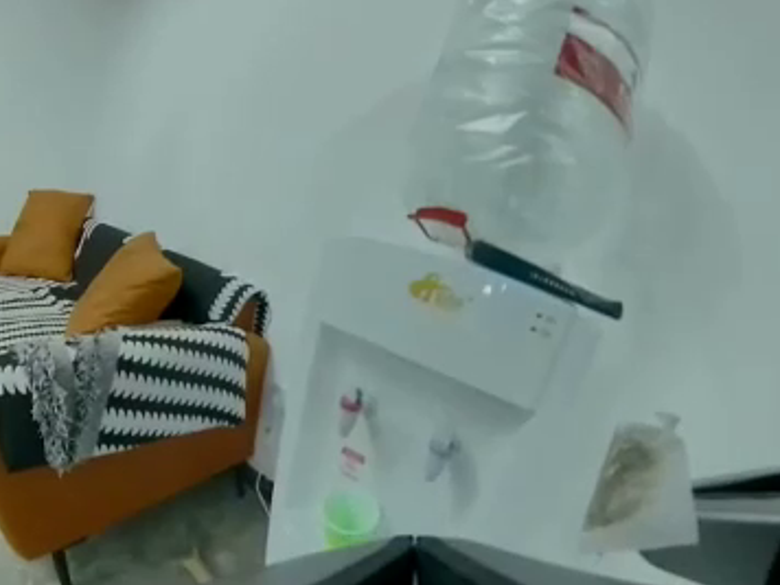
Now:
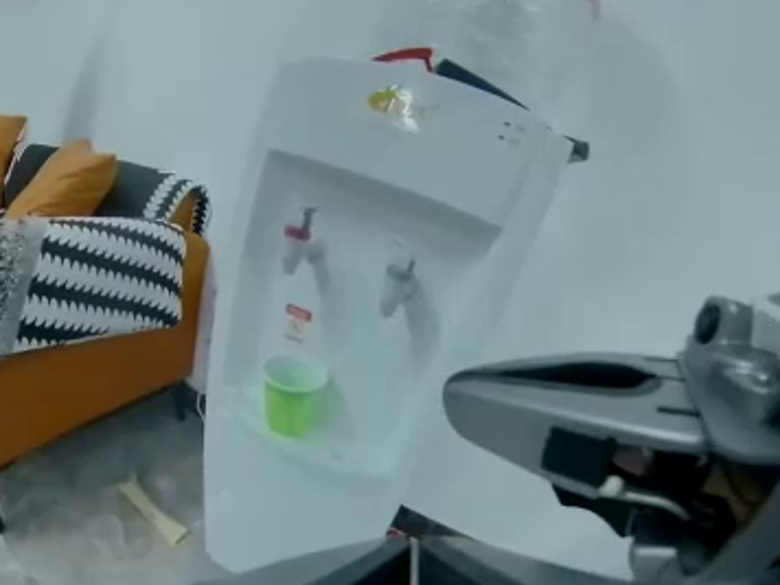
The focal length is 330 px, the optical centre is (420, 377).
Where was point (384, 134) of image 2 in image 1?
[425, 322]
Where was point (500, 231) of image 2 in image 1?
[533, 413]
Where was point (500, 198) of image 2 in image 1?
[533, 386]
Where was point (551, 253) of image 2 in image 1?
[591, 368]
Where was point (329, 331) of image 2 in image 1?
[381, 475]
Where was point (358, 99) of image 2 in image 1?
[400, 286]
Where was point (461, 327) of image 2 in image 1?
[498, 486]
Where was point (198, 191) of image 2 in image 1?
[258, 296]
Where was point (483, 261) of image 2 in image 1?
[517, 436]
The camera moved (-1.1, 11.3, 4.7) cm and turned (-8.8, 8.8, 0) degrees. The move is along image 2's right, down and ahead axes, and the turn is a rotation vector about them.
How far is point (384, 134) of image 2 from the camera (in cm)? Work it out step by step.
In image 1: (425, 322)
Lens distortion: too large to triangulate
Estimated depth ≈ 25.1 cm
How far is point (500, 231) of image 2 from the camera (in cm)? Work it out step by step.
In image 1: (533, 413)
Lens distortion: too large to triangulate
Estimated depth ≈ 26.7 cm
